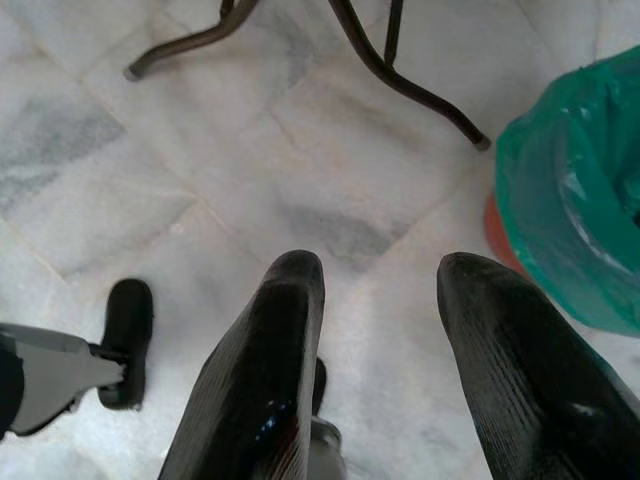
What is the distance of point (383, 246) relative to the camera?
673 millimetres

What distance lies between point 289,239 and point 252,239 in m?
0.061

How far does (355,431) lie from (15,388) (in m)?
0.452

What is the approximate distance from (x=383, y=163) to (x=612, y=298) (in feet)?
1.281

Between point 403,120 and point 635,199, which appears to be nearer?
point 635,199

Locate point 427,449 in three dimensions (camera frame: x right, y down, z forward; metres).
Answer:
(0.165, 0.327, 0.618)

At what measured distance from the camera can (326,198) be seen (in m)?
0.685

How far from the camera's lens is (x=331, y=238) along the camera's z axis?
673mm

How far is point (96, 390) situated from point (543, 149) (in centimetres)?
70.3

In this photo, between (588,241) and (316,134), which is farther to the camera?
(316,134)

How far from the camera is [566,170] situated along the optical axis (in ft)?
1.353

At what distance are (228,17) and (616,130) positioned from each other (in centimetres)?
50.0

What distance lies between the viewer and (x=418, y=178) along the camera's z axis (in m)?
0.695

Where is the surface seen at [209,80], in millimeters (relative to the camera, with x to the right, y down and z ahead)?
(-198, -280, 720)

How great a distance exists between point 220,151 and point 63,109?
11.47 inches

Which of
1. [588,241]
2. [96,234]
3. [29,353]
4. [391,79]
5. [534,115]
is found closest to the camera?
[29,353]

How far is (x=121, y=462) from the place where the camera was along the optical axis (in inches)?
23.95

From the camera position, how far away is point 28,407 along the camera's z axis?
357mm

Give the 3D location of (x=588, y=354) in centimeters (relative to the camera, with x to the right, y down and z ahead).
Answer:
(4.2, 1.8, 6.3)

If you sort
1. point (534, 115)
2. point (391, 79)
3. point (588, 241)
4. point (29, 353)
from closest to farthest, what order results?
point (29, 353), point (588, 241), point (534, 115), point (391, 79)

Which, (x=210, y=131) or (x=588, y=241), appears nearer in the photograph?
(x=588, y=241)

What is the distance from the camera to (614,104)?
43.6 cm

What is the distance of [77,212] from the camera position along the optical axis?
0.673 metres
